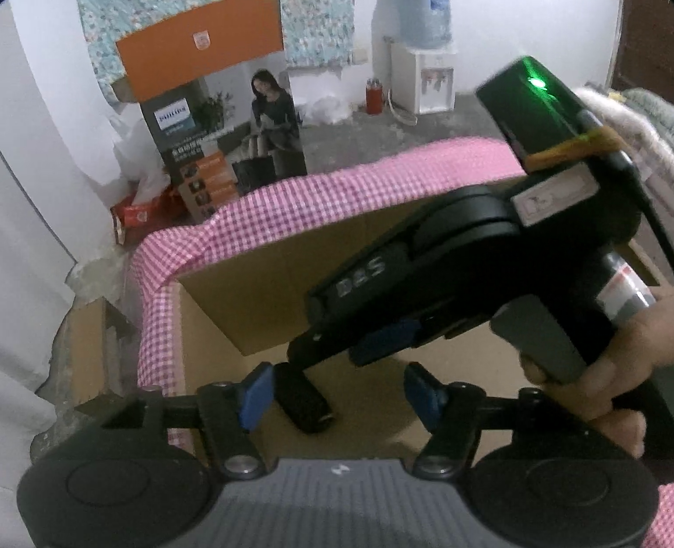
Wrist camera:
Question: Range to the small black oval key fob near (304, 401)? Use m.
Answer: Close to 0.222 m.

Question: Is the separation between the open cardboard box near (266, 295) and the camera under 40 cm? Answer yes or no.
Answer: yes

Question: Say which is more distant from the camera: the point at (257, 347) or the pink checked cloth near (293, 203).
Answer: the pink checked cloth near (293, 203)

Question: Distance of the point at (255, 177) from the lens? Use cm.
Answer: I'd estimate 106.5 cm.

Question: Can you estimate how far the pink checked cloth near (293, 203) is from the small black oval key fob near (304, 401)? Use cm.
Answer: Around 22.8 cm.

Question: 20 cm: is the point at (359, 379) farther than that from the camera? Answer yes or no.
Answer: yes

